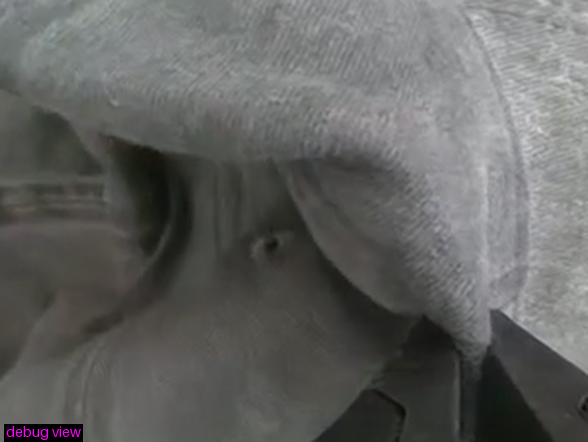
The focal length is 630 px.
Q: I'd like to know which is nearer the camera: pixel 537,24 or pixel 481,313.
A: pixel 481,313
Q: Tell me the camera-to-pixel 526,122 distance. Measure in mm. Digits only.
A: 113
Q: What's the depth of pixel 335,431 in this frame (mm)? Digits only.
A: 64
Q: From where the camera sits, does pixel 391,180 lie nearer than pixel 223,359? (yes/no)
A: Yes
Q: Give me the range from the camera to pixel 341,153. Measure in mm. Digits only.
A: 91
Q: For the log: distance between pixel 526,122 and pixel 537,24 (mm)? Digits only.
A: 19
